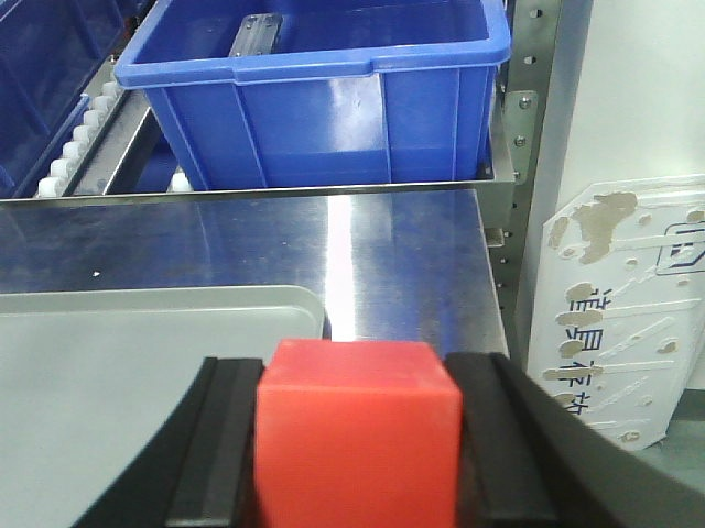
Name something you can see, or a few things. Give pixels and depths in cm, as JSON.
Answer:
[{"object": "red block", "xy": [354, 433], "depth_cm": 8.9}]

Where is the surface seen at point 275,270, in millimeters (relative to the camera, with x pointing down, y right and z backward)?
(22, -68, -481)

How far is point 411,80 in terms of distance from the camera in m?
0.481

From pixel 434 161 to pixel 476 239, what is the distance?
0.111 metres

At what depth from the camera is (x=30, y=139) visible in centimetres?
70.3

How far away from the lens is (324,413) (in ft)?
0.290

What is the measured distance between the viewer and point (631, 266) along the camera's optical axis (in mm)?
883

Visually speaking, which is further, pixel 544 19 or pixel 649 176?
pixel 649 176

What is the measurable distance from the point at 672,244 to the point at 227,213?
697 millimetres

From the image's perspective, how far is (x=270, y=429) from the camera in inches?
3.47

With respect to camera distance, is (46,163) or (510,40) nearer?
(510,40)

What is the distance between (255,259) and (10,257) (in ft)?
0.812

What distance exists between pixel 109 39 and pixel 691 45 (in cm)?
86.0

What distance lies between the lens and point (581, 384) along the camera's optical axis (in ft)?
3.502

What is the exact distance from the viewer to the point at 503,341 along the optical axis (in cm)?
38.3

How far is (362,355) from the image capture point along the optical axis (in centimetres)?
10.6

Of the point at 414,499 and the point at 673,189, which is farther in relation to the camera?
the point at 673,189

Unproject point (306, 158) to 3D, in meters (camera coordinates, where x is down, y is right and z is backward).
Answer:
(-0.087, -0.046, -0.547)
